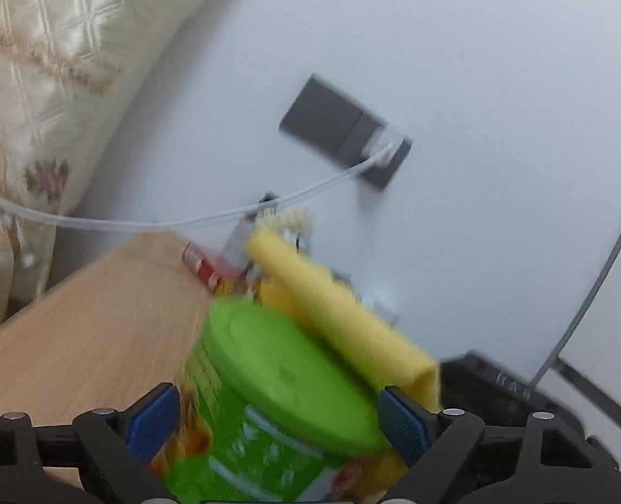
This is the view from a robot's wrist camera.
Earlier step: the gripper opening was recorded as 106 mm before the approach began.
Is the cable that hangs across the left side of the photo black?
No, the cable is white.

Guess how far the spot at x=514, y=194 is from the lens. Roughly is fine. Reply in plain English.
Its depth is about 0.58 meters.

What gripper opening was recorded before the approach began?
The recorded gripper opening was 106 mm.

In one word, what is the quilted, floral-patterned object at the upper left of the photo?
Cushion

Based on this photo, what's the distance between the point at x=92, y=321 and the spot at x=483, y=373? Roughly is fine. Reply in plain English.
I get 0.23 meters.

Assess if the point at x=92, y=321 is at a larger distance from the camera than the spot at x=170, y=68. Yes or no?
no

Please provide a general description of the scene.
A gripper is positioned around a green-lidded container beside a rolled yellow item on a wood-toned surface. Several small items stand behind them against a pale wall, on which a grey socket panel is mounted. The view is tilted and somewhat blurred.

